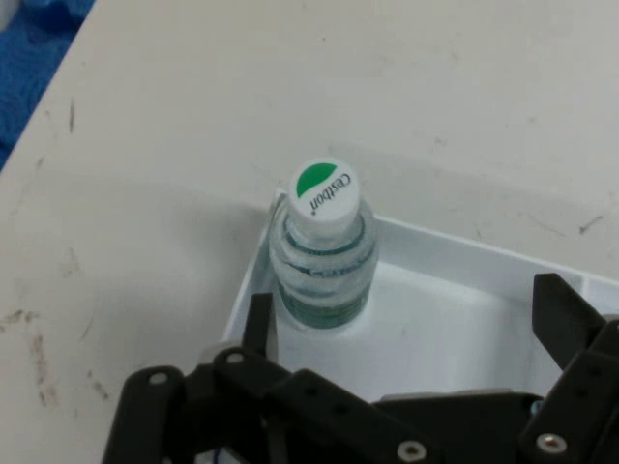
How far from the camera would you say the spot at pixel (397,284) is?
around 41.6 cm

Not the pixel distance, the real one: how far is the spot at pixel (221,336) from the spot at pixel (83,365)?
around 9.5 cm

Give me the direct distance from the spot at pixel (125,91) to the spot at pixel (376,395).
around 31.8 cm

